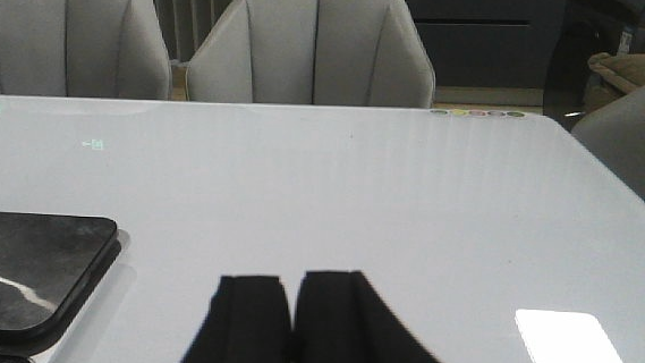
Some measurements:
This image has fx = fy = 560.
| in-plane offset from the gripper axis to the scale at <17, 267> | 19.1 centimeters to the left, 13.9 centimeters down. |
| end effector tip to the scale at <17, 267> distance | 34.4 centimeters. |
